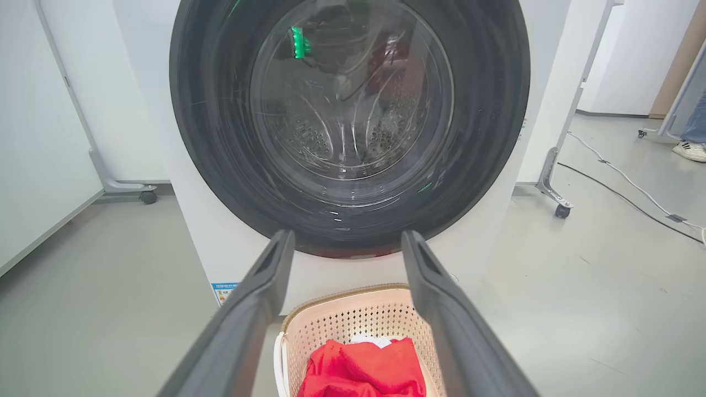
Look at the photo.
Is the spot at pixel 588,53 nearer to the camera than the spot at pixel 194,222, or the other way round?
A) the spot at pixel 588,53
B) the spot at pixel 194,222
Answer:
B
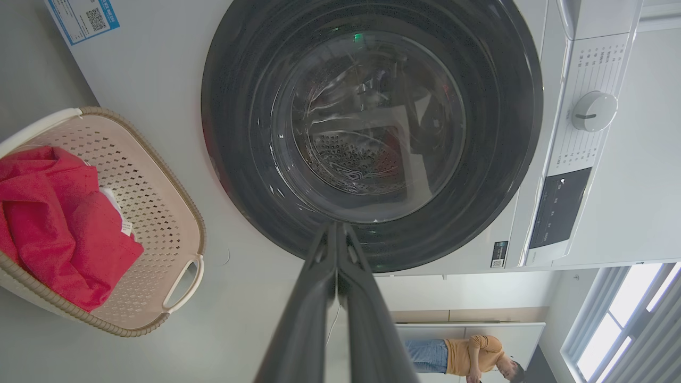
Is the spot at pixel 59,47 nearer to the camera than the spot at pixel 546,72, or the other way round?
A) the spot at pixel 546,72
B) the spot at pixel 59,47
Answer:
A
